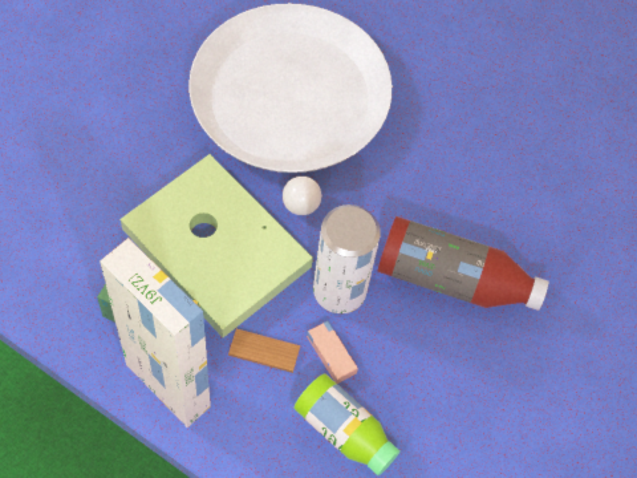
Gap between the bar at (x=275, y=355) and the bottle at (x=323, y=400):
1 in
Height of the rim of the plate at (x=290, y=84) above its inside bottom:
1 in
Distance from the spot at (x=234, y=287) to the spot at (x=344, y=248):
6 in
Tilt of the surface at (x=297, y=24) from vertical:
52 degrees
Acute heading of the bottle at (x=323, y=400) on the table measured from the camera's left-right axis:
43 degrees
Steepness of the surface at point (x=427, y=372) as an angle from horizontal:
0 degrees
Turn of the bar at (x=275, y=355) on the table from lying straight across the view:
14 degrees
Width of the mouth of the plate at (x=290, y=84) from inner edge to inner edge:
8 in
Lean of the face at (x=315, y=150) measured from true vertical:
90 degrees
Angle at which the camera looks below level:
62 degrees
